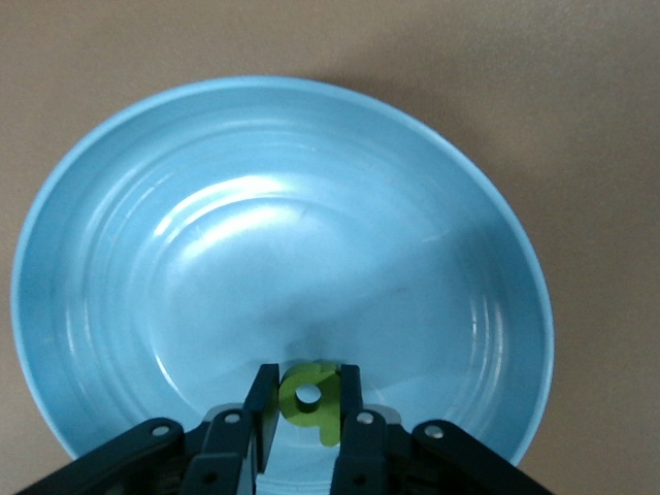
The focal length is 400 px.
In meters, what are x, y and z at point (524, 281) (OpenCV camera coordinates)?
(0.063, 0.010, 0.131)

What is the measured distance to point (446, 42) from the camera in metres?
0.136

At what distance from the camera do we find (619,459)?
0.578 ft

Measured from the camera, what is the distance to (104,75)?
14.9 centimetres

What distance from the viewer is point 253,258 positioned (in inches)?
6.23

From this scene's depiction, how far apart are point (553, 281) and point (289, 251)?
104 millimetres

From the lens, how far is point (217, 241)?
0.518 feet

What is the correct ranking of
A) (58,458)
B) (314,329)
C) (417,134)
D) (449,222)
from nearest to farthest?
(417,134), (449,222), (314,329), (58,458)

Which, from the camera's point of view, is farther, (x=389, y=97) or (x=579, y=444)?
(x=579, y=444)

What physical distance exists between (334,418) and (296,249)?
0.065 meters

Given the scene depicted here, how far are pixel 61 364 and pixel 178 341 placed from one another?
0.155 feet

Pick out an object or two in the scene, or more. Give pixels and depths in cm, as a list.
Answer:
- green lowercase letter (309, 393): 15.1 cm

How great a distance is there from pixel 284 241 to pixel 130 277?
0.219ft

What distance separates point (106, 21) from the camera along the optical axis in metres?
0.143

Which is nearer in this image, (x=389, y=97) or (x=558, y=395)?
(x=389, y=97)

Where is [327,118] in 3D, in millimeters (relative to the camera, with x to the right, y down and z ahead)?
(-2, -43, 128)

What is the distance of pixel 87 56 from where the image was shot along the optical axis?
14.7cm

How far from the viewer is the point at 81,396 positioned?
0.169 meters
